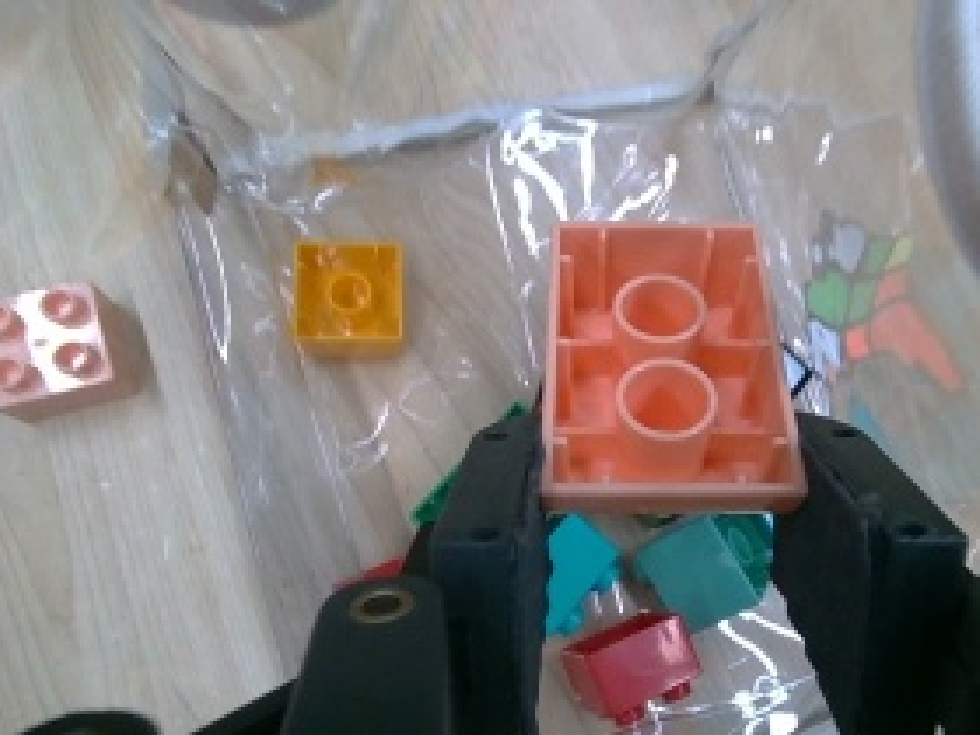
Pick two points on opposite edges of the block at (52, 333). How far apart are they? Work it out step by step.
Real span ~ 3.5 cm
Edges: (41, 292), (73, 410)
Span in pixels = sqrt((73 - 41)**2 + (410 - 292)**2) = 122 px
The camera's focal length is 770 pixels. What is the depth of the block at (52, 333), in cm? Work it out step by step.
Distance from the camera = focal length * real span / span in pixels = 770 * 3.5 / 122 = 22.1 cm
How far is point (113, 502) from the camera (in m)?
0.23
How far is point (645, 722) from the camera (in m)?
0.25
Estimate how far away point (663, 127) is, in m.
0.29
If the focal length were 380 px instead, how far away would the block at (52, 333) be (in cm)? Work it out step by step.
Distance from the camera = focal length * real span / span in pixels = 380 * 3.5 / 122 = 10.9 cm
